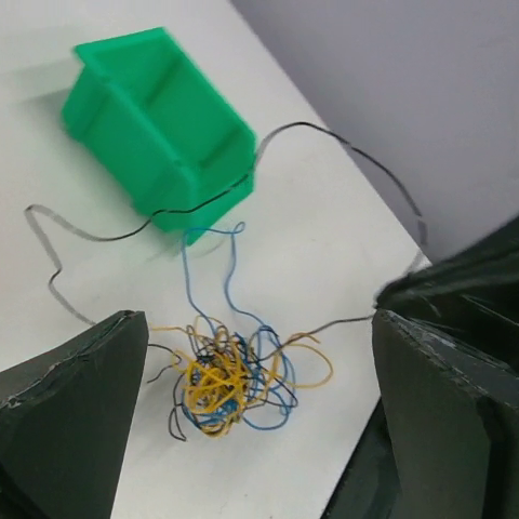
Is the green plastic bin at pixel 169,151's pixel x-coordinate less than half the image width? yes
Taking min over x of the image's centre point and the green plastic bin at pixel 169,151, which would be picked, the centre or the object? the object
